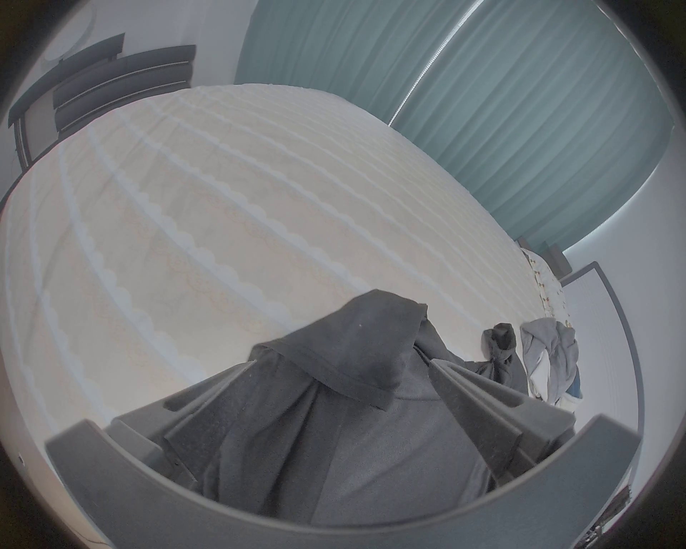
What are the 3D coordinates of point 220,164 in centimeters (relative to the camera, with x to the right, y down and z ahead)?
(-16.4, -14.9, 20.1)

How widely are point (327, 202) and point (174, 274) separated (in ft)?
0.657

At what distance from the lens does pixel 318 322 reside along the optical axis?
0.158 metres

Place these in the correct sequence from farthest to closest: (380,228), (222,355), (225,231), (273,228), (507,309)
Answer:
(507,309) > (380,228) > (273,228) > (225,231) > (222,355)

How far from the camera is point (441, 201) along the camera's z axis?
48.5 centimetres

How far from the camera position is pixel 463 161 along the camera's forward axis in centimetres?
100.0

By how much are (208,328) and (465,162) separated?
59.58 inches

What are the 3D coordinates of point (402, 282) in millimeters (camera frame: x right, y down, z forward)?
(78, 11, 233)

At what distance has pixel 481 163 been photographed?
0.944 m

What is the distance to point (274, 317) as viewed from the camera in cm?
14.6

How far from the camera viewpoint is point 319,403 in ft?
0.408

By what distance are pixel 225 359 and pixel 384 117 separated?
59.91 inches

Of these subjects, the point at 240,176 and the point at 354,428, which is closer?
the point at 354,428

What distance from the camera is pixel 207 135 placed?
21.7 centimetres

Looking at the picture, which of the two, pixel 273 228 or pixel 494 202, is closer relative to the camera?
pixel 273 228

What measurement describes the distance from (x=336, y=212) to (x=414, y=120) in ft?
4.224

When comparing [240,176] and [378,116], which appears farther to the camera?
[378,116]

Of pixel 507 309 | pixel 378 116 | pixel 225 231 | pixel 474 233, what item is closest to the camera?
pixel 225 231

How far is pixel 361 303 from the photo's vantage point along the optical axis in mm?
182

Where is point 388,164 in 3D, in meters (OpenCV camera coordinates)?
(0.125, -0.295, 0.445)

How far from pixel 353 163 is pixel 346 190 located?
115 mm

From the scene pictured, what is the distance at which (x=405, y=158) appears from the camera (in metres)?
0.564

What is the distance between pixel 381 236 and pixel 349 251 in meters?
0.069
